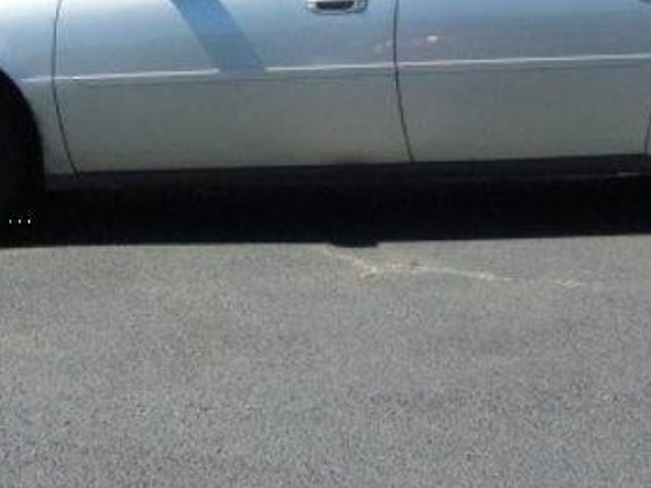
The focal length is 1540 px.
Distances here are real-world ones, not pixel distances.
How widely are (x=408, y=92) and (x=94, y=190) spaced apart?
1.56 meters

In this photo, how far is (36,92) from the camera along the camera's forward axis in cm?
607

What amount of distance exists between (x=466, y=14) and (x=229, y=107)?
3.31 feet

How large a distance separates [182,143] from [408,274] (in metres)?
1.07

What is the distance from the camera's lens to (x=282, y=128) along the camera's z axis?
612cm

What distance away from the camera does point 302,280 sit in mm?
5745

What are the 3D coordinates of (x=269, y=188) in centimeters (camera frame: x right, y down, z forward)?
(-27, -27, 738)

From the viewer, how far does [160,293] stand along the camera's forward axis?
18.4 ft

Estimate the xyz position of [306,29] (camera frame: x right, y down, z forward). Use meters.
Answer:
(-0.07, -0.85, 6.06)

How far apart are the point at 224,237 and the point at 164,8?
1000 mm

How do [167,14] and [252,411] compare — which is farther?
[167,14]

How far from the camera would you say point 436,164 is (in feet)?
20.5

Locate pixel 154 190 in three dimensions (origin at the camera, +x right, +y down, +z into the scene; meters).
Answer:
(-0.81, -0.25, 7.32)

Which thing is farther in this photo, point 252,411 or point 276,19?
point 276,19

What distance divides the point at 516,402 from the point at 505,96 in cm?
198

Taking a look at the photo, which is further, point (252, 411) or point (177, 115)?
point (177, 115)

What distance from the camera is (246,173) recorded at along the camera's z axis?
623 cm

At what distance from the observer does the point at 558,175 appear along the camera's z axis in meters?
6.35

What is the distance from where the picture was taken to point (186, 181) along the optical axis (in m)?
6.27

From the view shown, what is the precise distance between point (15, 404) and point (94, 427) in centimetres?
31

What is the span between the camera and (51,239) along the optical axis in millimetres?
6436
